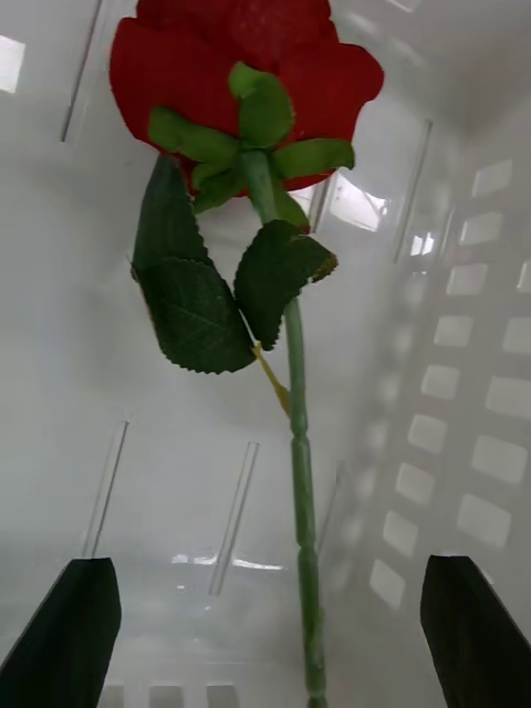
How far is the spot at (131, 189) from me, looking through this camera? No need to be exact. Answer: about 184 millimeters
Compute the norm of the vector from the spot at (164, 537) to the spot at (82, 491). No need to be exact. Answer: about 43 millimeters
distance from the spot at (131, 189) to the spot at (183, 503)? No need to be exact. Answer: about 142 millimeters
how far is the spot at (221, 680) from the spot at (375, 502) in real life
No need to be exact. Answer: about 114 millimeters
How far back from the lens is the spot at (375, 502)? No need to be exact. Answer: about 228 millimeters
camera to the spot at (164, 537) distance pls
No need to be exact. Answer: about 202 millimeters
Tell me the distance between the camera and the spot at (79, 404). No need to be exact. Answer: about 186 millimeters
